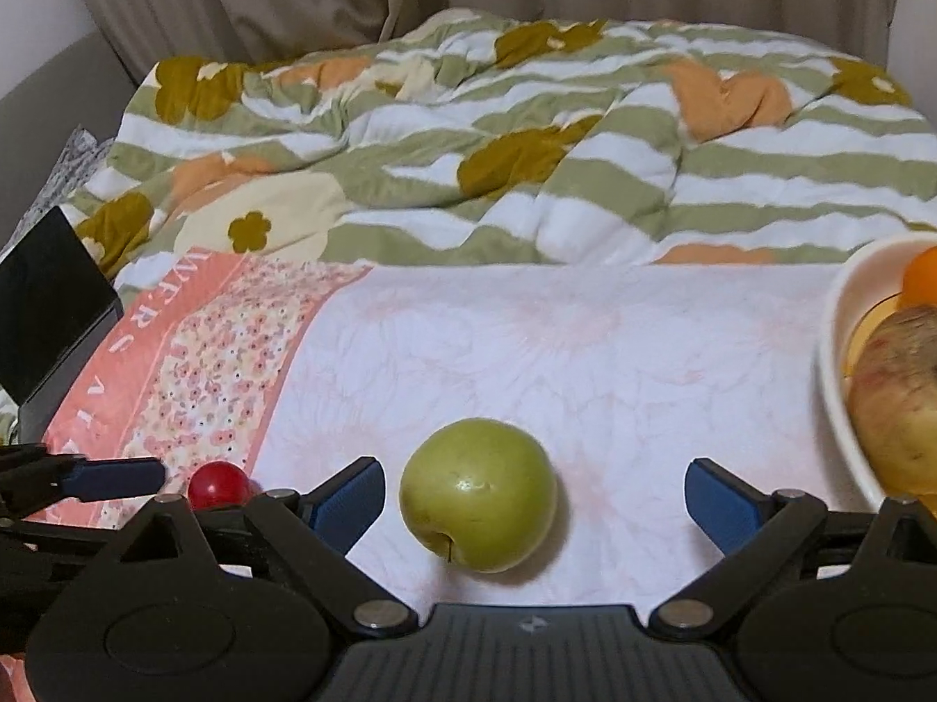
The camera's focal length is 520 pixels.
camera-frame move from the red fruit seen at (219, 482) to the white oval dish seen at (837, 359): 26.7 centimeters right, 5.6 centimeters up and 0.4 centimeters back
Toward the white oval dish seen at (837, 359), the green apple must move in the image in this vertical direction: up.
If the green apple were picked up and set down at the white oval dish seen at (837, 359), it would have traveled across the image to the right.
